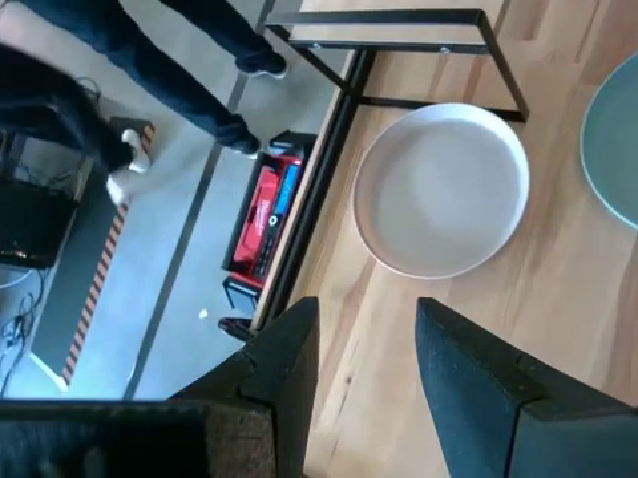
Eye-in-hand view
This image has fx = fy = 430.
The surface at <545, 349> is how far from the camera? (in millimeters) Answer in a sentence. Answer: The distance between the lens and the surface at <545, 349> is 368 mm.
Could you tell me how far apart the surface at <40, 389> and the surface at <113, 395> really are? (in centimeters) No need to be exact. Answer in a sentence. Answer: As the crow flies, the surface at <40, 389> to the surface at <113, 395> is 74 cm.
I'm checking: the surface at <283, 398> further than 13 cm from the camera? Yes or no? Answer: no
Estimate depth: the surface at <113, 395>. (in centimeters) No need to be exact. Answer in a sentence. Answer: In this image, the depth of the surface at <113, 395> is roughly 214 cm.
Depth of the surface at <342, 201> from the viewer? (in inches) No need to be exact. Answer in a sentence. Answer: The surface at <342, 201> is at a depth of 21 in.
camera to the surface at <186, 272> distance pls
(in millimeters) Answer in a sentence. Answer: The surface at <186, 272> sits 2021 mm from the camera.
